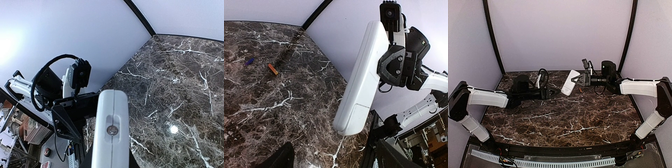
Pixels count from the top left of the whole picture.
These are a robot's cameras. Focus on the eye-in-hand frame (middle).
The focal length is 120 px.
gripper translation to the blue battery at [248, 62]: 9 in left / 1 in up / 8 in forward
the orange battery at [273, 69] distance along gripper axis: 10 in
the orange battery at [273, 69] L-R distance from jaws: 7 in left
